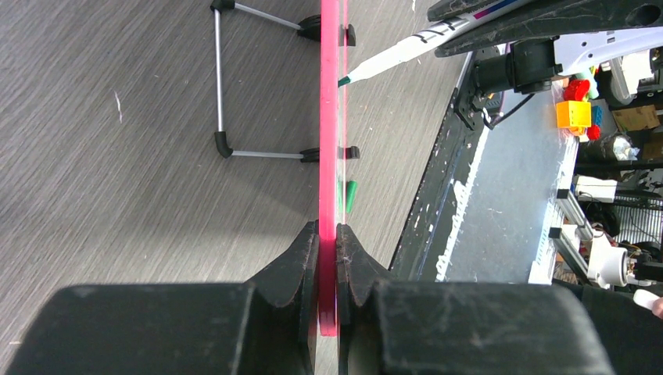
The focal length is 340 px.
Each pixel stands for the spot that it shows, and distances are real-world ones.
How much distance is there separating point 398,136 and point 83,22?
0.379 metres

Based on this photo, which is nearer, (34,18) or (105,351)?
(105,351)

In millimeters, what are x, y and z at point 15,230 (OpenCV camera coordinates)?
(-225, 29, 238)

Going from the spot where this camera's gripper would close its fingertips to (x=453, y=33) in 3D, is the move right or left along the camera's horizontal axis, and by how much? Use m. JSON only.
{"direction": "right", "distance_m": 0.061}

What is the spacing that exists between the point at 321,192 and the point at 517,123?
0.754 m

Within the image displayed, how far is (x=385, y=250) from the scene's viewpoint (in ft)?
1.565

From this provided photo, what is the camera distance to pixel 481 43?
162mm

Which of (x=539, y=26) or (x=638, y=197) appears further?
(x=638, y=197)

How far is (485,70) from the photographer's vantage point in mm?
600

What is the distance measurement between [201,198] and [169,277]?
0.249 ft

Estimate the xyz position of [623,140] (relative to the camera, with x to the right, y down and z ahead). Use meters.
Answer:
(2.358, -0.400, 2.692)

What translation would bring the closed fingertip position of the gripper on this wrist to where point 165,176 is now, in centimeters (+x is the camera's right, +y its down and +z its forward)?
(-14.5, -2.9, 15.0)

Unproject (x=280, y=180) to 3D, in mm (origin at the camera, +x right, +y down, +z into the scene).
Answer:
(-56, -11, 372)

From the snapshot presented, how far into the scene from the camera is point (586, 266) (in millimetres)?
940

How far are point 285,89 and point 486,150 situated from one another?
449 millimetres

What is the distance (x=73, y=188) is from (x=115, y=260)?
0.065m

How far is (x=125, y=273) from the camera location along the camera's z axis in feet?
0.918

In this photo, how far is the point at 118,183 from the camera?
0.909 feet

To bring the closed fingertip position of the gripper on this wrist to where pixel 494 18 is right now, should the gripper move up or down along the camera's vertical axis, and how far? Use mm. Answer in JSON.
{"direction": "up", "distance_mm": 99}

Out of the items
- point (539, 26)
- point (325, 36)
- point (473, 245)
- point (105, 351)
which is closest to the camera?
point (105, 351)

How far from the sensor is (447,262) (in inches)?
22.38

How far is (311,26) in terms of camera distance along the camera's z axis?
0.386 m

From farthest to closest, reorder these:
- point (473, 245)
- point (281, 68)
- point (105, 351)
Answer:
point (473, 245), point (281, 68), point (105, 351)

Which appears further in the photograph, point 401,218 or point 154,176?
point 401,218

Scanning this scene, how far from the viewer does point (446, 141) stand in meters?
0.569

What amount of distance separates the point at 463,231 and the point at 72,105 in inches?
22.44

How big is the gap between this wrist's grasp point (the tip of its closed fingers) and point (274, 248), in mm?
231
